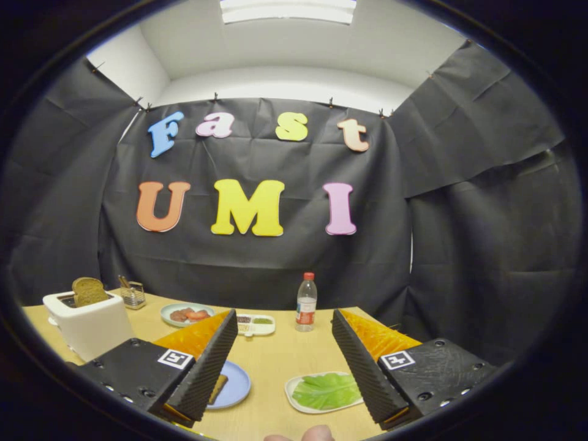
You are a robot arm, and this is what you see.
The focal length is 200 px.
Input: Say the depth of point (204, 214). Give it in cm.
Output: 90.1
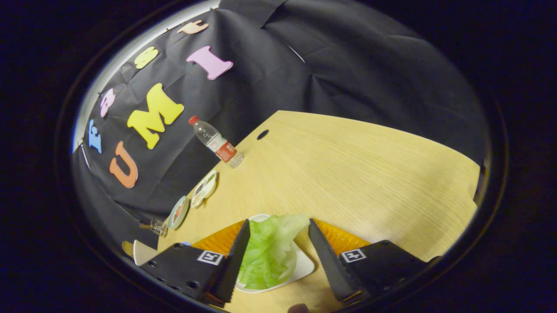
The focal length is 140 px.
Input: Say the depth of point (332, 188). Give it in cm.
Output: 18.9
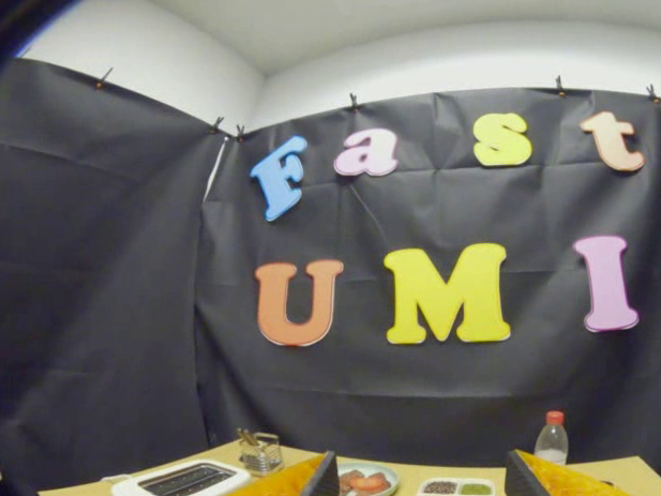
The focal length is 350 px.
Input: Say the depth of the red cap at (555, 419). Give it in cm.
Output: 42.1
